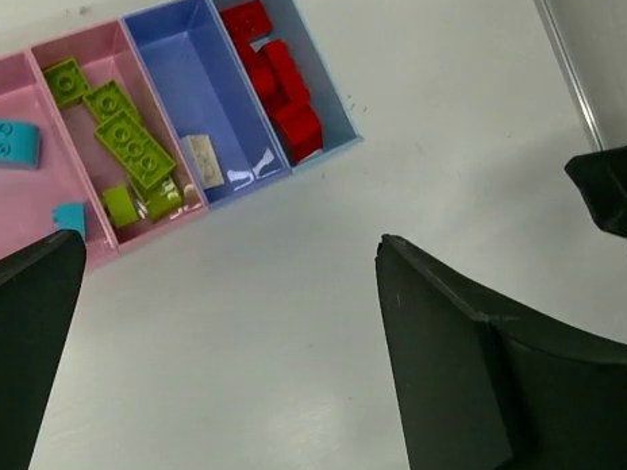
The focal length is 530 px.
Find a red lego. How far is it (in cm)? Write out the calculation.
Location: (246, 19)
Edges: (240, 4), (253, 39)
Size in pixels = √((253 - 240)² + (39 - 4)²) = 37 px
True size ≈ 3.5 cm
Depth = focal length · true size / size in pixels = 530 · 3.5 / 37 = 50.1 cm
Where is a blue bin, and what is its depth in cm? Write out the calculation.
Location: (180, 38)
Edges: (164, 6), (252, 190)
Size in pixels = √((252 - 164)² + (190 - 6)²) = 204 px
True size ≈ 17.5 cm
Depth = focal length · true size / size in pixels = 530 · 17.5 / 204 = 45.5 cm
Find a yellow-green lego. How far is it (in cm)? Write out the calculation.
Location: (146, 161)
Edges: (107, 120), (163, 179)
Size in pixels = √((163 - 107)² + (179 - 120)²) = 81 px
True size ≈ 6.8 cm
Depth = focal length · true size / size in pixels = 530 · 6.8 / 81 = 44.5 cm
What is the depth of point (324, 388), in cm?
48.5
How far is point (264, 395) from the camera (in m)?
0.47
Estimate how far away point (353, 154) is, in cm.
53.4
